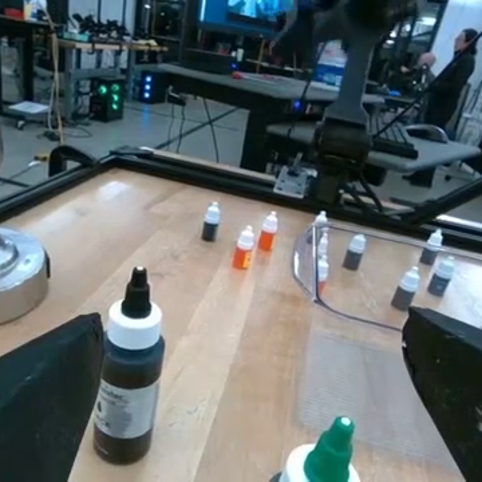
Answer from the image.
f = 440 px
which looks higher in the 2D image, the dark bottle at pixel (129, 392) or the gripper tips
the gripper tips
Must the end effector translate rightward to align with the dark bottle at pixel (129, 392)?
no
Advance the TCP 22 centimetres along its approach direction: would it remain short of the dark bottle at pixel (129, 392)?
no
